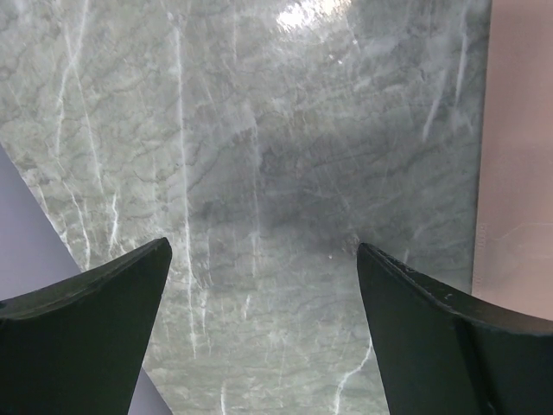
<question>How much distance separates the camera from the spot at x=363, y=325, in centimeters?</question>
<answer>17.3 cm.</answer>
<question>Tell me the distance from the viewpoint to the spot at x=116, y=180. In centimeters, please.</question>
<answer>17.5 cm.</answer>
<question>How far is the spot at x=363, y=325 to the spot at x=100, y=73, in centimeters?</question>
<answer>17.3 cm.</answer>
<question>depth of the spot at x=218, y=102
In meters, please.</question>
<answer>0.139 m.</answer>
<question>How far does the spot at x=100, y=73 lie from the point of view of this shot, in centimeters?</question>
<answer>14.9 cm.</answer>
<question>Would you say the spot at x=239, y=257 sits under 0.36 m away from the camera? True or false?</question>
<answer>True.</answer>
